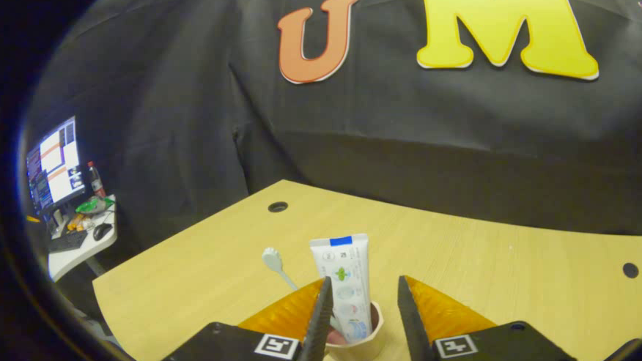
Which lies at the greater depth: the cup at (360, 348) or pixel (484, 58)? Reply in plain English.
It's pixel (484, 58).

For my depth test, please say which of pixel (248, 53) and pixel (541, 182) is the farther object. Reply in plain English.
I think pixel (248, 53).

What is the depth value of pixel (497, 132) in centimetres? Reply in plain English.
The camera is 33.6cm from pixel (497, 132).

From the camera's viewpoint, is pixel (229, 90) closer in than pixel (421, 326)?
no

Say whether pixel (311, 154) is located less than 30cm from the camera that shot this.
no

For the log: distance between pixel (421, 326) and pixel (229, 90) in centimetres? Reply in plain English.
Roughly 104.0cm.

